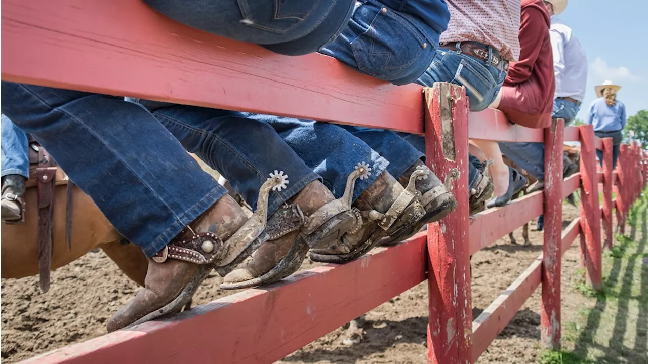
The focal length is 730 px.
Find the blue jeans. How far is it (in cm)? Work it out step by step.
Position in the image: (235, 148)
Endpoints: (142, 99), (305, 185)
Apparent span = sqrt((305 - 142)^2 + (185 - 99)^2) = 184 px
True span ≈ 41.7 cm
Distance = focal length * true span / apparent span = 730 * 41.7 / 184 = 165.4 cm
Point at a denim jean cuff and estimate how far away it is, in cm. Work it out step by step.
Position in the image: (183, 221)
Endpoints: (145, 254), (224, 187)
Apparent span = sqrt((224 - 145)^2 + (254 - 187)^2) = 104 px
True span ≈ 19.2 cm
Distance = focal length * true span / apparent span = 730 * 19.2 / 104 = 134.8 cm
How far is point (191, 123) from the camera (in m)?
1.67
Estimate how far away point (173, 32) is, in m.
1.26
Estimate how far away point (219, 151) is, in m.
1.66
